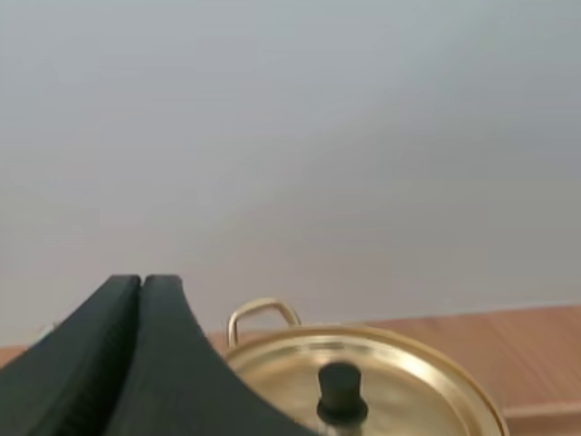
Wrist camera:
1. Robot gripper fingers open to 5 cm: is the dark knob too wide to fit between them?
no
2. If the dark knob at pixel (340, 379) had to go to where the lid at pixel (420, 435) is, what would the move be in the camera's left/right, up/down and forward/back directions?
4.1 cm right, 2.8 cm down and 0.5 cm back
